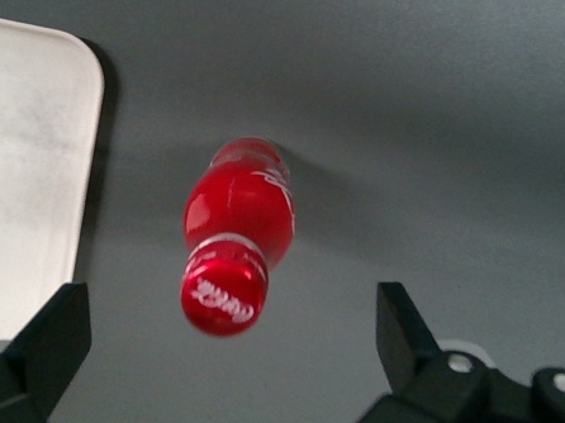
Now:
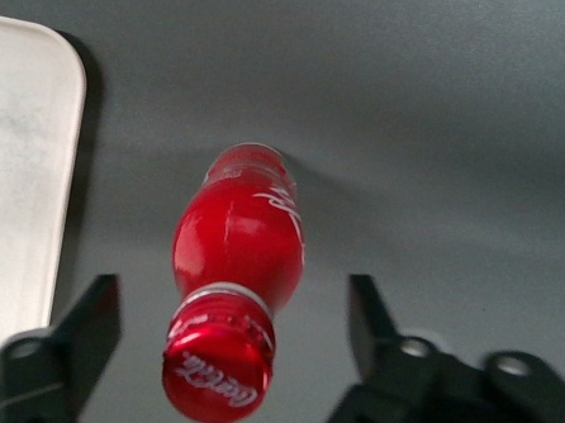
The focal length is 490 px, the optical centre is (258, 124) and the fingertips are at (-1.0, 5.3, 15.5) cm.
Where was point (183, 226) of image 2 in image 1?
[192, 199]
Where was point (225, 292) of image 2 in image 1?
[229, 239]
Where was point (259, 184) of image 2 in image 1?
[256, 165]
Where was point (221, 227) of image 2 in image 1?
[224, 196]
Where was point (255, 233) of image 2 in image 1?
[252, 201]
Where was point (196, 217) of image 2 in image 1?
[204, 190]
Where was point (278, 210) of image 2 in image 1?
[272, 185]
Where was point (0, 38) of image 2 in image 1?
[26, 44]
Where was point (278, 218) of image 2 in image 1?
[271, 191]
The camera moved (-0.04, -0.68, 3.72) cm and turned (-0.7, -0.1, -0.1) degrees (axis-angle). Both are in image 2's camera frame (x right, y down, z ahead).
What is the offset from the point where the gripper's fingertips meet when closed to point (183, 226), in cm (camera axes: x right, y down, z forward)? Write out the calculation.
Match in image 1: (192, 199)
Lens distortion: small
Corrected for the turn = (192, 199) rotated by (0.7, 0.1, 0.1) degrees = (193, 193)
Disparity in y = 193 - 226 = -33 px
Pixels from centre = 193 - 124 = 69 px
Depth = (focal length × move down - pixels from centre × move ahead) / disparity = (490 × (-0.68) - 69 × 3.72) / (-33) = (-333.2 - 256.68) / (-33) = -589.88 / (-33) = 17.9 cm
Right of the camera = (x - centre x) × depth / focal length = (183 - 258) × 17.9 / 490 = -2.7 cm
Down from the camera = (y - centre y) × depth / focal length = (226 - 124) × 17.9 / 490 = 3.7 cm
From the fingertips = (right, down, depth) - fingertips = (-2.7, 3.7, 17.9) - (-1.0, 5.3, 15.5) = (-1.7, -1.6, 2.4) cm
Would the fingertips close on that exact spot? no
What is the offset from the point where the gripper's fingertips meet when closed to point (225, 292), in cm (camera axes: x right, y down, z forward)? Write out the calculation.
Match in image 1: (229, 239)
Lens distortion: small
Corrected for the turn = (229, 239) rotated by (0.7, 0.1, 0.1) degrees = (230, 233)
Disparity in y = 233 - 292 = -59 px
Pixels from centre = 233 - 124 = 109 px
Depth = (focal length × move down - pixels from centre × move ahead) / disparity = (490 × (-0.68) - 109 × 3.72) / (-59) = (-333.2 - 405.48) / (-59) = -738.68 / (-59) = 12.5 cm
Right of the camera = (x - centre x) × depth / focal length = (225 - 258) × 12.5 / 490 = -0.8 cm
Down from the camera = (y - centre y) × depth / focal length = (292 - 124) × 12.5 / 490 = 4.3 cm
From the fingertips = (right, down, depth) - fingertips = (-0.8, 4.3, 12.5) - (-1.0, 5.3, 15.5) = (0.2, -1.0, -3.0) cm
Would the fingertips close on that exact spot? maybe
